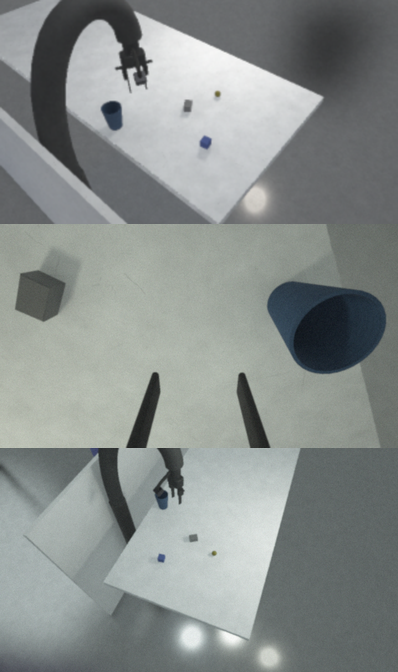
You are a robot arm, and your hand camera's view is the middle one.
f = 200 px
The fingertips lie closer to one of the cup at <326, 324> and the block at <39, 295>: the cup.
